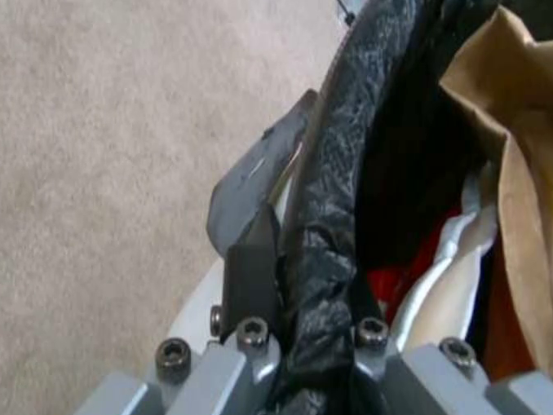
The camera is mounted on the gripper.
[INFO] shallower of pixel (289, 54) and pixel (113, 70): pixel (113, 70)
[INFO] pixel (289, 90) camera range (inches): 37.6
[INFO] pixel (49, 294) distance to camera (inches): 17.0
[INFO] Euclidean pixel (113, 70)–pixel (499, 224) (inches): 23.2
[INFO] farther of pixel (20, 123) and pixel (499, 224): pixel (20, 123)
